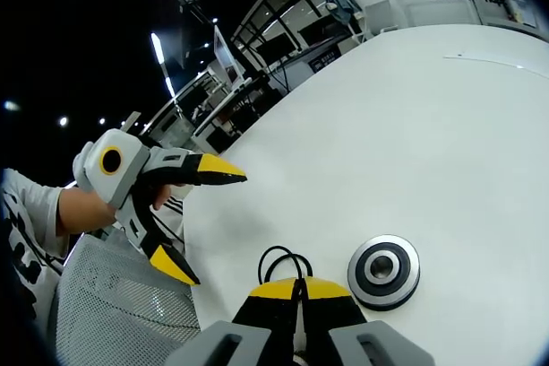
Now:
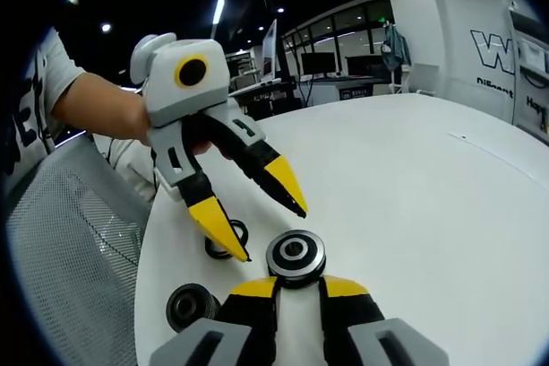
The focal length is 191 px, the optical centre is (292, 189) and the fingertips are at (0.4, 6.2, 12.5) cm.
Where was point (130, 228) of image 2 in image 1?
[176, 292]
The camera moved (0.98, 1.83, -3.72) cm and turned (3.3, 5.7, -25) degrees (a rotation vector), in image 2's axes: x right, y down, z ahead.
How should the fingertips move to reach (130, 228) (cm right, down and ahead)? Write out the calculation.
In image 1: (176, 292)
Lens distortion: too large to triangulate
Depth ≈ 19.7 cm
Right of the camera ≈ -23.4 cm
Down from the camera ≈ 5.6 cm
From the fingertips = (right, down, depth) − fingertips = (-23.4, 5.6, 19.7) − (0.4, 6.2, 12.5) = (-23.8, -0.6, 7.2) cm
Would the fingertips close on that exact spot? no
